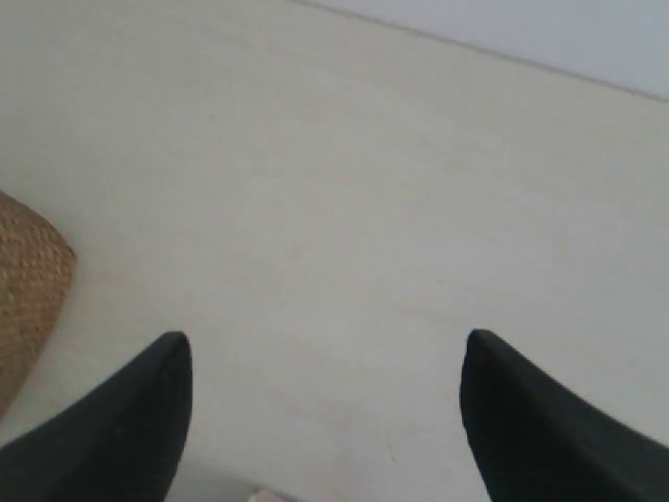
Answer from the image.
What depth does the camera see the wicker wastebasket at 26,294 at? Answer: 326 millimeters.
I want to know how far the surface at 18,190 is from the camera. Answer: 407 millimeters.
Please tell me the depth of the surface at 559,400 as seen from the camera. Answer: 87 millimeters.
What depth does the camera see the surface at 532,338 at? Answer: 400 millimeters.
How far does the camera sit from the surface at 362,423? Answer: 381 millimeters.
